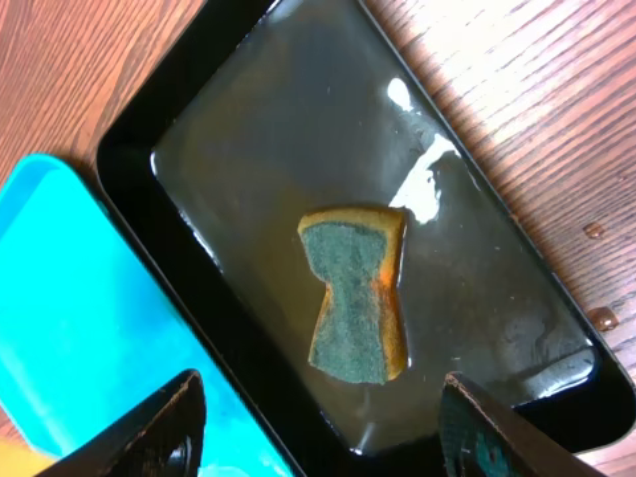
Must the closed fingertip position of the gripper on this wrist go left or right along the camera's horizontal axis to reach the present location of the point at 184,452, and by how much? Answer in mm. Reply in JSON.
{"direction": "left", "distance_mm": 27}

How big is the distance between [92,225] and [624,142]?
34.8cm

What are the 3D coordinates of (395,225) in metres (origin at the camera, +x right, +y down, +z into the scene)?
(0.039, -0.006, 0.214)

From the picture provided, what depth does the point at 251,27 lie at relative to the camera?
0.767ft

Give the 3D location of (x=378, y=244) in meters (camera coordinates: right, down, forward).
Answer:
(0.030, 0.003, 0.213)

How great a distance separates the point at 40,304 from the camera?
39.6 centimetres

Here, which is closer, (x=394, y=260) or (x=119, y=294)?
(x=394, y=260)

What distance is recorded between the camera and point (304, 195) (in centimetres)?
25.1

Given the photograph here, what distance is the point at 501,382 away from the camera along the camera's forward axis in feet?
0.77

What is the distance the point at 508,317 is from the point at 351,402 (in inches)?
4.52

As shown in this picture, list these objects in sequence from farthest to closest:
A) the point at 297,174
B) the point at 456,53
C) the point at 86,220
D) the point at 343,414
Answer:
the point at 86,220 > the point at 343,414 > the point at 297,174 > the point at 456,53

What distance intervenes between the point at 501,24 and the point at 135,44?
21.9cm

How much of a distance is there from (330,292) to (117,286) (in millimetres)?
204

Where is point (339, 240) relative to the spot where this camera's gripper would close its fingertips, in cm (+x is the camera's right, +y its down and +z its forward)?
(1.1, -3.3, 12.4)

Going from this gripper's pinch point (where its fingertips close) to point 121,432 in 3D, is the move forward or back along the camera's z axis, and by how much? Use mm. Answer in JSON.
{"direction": "back", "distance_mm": 29}

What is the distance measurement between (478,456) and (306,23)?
0.21 meters

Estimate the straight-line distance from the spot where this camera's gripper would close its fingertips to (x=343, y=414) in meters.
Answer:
0.21

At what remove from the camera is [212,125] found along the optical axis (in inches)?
10.32

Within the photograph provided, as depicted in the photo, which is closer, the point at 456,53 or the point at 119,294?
the point at 456,53

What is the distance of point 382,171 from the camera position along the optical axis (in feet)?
0.75

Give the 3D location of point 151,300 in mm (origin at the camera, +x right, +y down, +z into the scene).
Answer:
(-129, 48, 333)

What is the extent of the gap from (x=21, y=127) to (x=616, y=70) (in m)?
0.40

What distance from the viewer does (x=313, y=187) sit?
0.25 m

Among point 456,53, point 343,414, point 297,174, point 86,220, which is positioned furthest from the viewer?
point 86,220

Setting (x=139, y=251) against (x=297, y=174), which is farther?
(x=139, y=251)

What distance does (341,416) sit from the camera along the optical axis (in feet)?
0.94

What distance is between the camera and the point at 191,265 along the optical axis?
27.9 centimetres
